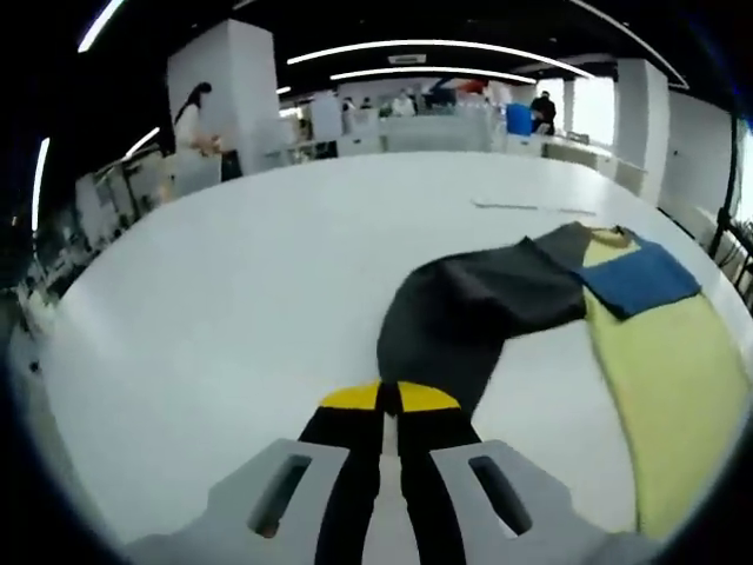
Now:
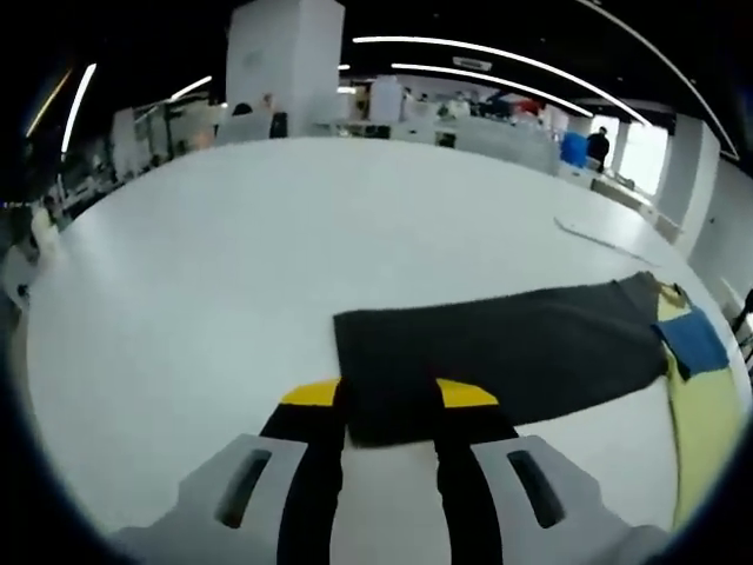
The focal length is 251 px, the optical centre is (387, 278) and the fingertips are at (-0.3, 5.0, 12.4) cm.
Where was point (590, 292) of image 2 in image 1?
[494, 257]
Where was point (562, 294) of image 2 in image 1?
[467, 264]
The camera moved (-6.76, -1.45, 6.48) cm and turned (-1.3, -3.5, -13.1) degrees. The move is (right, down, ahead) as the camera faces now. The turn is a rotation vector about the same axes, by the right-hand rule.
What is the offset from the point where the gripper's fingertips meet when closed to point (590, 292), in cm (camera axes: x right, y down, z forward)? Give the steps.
Match in image 1: (494, 257)
Lens distortion: too large to triangulate
Depth ≈ 20.8 cm
Right of the camera ≈ 22.3 cm
Down from the camera ≈ 1.5 cm
From the fingertips = (right, down, depth) - fingertips = (22.3, 1.5, 20.8) - (-0.3, 5.0, 12.4) = (22.6, -3.5, 8.4) cm
If I closed now, would that point be between the fingertips? no
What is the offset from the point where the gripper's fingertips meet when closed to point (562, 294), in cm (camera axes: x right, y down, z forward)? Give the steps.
Match in image 1: (467, 264)
Lens distortion: too large to triangulate
Depth ≈ 20.4 cm
Right of the camera ≈ 17.5 cm
Down from the camera ≈ 1.6 cm
From the fingertips = (right, down, depth) - fingertips = (17.5, 1.6, 20.4) - (-0.3, 5.0, 12.4) = (17.8, -3.4, 8.0) cm
If I closed now, would that point be between the fingertips? no
